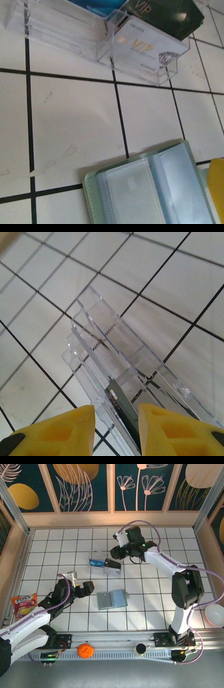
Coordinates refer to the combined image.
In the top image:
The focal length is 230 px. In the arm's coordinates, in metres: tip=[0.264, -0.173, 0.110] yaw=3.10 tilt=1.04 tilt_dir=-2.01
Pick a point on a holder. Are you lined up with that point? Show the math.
Holder: at (151, 189)
Going straight down, the gripper lands at: (18, 181)
Gap right in the image ≈ 0.125 m
Gap up in the image ≈ -0.003 m
Image right, in the arm's axes = (cos(yaw), sin(yaw)) = (cos(3.10), sin(3.10)) = (-0.999, 0.042)
Image up, in the arm's axes = (-sin(yaw), cos(yaw)) = (-0.042, -0.999)
Move = gap right * image right + gap up * image up = 0.125 * (-0.999, 0.042) + (-0.003) * (-0.042, -0.999) = (-0.125, 0.008) m
Goal = tip + move = (0.264, -0.173) + (-0.125, 0.008) = (0.139, -0.165) m
Length of the move = sqrt((-0.125)^2 + 0.008^2) = 0.125 m
Lined up (within 0.02 m)? 0.125 >= 0.02, so no
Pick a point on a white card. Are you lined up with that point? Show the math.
White card: at (145, 47)
Going straight down, the gripper lands at: (18, 181)
Gap right in the image ≈ 0.110 m
Gap up in the image ≈ 0.142 m
Image right, in the arm's axes = (cos(yaw), sin(yaw)) = (cos(3.10), sin(3.10)) = (-0.999, 0.042)
Image up, in the arm's axes = (-sin(yaw), cos(yaw)) = (-0.042, -0.999)
Move = gap right * image right + gap up * image up = 0.110 * (-0.999, 0.042) + 0.142 * (-0.042, -0.999) = (-0.116, -0.137) m
Goal = tip + move = (0.264, -0.173) + (-0.116, -0.137) = (0.148, -0.310) m
Length of the move = sqrt((-0.116)^2 + (-0.137)^2) = 0.180 m
Lined up (within 0.02 m)? 0.180 >= 0.02, so no
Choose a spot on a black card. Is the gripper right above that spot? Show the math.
Black card: at (165, 1)
Going straight down, the gripper lands at: (18, 181)
Gap right in the image ≈ 0.097 m
Gap up in the image ≈ 0.167 m
Image right, in the arm's axes = (cos(yaw), sin(yaw)) = (cos(3.10), sin(3.10)) = (-0.999, 0.042)
Image up, in the arm's axes = (-sin(yaw), cos(yaw)) = (-0.042, -0.999)
Move = gap right * image right + gap up * image up = 0.097 * (-0.999, 0.042) + 0.167 * (-0.042, -0.999) = (-0.104, -0.163) m
Goal = tip + move = (0.264, -0.173) + (-0.104, -0.163) = (0.160, -0.336) m
Length of the move = sqrt((-0.104)^2 + (-0.163)^2) = 0.193 m
Lined up (within 0.02 m)? 0.193 >= 0.02, so no
